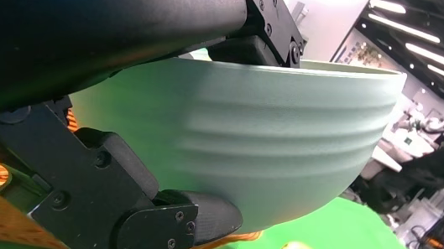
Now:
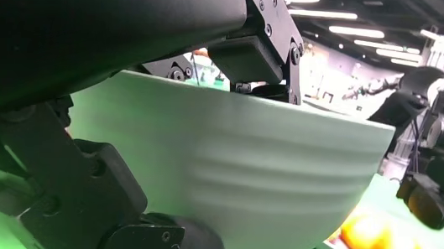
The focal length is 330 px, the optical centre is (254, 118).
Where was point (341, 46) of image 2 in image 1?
[411, 66]
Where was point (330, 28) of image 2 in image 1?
[406, 44]
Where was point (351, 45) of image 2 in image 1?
[422, 68]
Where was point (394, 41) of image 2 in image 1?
out of view
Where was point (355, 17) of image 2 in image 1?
[437, 41]
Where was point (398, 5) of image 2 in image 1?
out of view
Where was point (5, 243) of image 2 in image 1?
out of view
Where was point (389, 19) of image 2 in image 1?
out of view
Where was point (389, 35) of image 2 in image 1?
out of view
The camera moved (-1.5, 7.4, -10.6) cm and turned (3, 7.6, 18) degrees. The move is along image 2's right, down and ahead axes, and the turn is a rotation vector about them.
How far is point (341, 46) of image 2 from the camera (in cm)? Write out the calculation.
In image 1: (411, 66)
Lens distortion: small
Corrected for the turn = (411, 66) rotated by (-3, -7.6, -18) degrees = (340, 49)
Shift in y = 49 - 46 = 3 px, too small to triangulate
Depth by eye ≈ 598.3 cm
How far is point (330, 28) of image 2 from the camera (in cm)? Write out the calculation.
In image 1: (406, 44)
Lens distortion: small
Corrected for the turn = (406, 44) rotated by (-3, -7.6, -18) degrees = (329, 30)
Shift in y = 30 - 28 = 2 px, too small to triangulate
Depth by eye ≈ 596.0 cm
